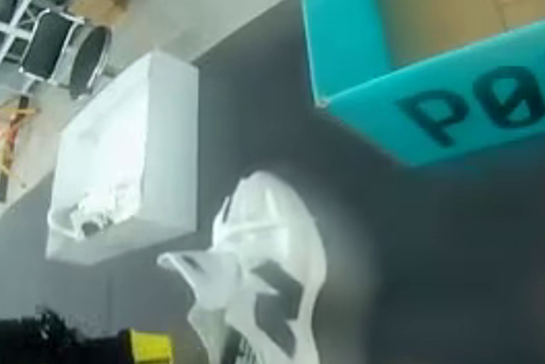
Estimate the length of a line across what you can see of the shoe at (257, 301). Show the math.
Real size ≈ 14.4 cm
Edge pixels: (190, 320), (324, 283)
Size in pixels = sqrt((324 - 190)^2 + (320 - 283)^2) = 139 px
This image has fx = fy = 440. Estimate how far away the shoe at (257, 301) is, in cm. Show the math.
Depth = focal length * real size / size in pixels = 440 * 14.4 / 139 = 45.6 cm
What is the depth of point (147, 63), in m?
0.69
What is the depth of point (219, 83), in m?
0.67
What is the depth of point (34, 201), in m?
1.33
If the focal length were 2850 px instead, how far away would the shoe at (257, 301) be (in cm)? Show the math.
Depth = focal length * real size / size in pixels = 2850 * 14.4 / 139 = 295.3 cm
